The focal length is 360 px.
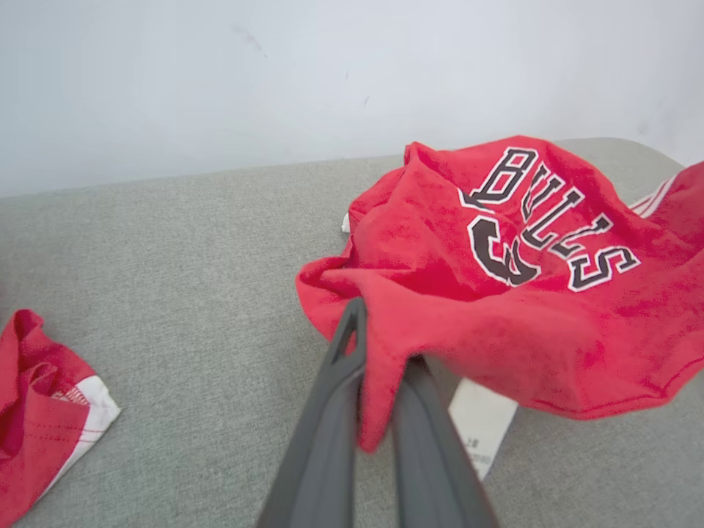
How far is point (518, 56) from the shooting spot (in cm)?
56.7

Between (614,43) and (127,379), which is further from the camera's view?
(614,43)

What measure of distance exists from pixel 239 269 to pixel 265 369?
0.08m

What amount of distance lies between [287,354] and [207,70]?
378 mm

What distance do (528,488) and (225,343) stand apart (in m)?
0.18

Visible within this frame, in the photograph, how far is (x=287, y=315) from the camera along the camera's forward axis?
0.743 feet

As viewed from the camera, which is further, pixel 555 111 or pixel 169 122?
pixel 555 111

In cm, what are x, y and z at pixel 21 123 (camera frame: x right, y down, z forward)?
(-36.7, -15.6, 39.1)

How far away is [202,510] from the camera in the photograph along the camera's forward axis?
15.9cm

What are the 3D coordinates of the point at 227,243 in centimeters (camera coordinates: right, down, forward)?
(-9.2, -1.5, 27.0)

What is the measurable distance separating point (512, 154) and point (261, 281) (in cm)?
20.4

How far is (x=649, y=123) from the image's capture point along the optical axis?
0.83 m

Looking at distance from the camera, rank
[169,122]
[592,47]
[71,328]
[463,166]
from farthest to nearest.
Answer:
[592,47] → [169,122] → [463,166] → [71,328]

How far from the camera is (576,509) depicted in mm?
176

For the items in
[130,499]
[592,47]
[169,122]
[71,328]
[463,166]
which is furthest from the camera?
[592,47]

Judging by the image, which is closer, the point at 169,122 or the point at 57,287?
the point at 57,287

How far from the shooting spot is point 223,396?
0.625ft

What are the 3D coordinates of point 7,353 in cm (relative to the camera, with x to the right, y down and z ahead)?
(-16.7, 4.4, 17.4)

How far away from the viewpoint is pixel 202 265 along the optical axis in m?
0.25

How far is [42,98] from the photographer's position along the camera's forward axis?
38.3 cm

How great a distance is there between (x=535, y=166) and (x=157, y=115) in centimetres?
42.5

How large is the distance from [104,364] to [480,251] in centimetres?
21.8

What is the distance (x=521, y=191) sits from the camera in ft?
0.85
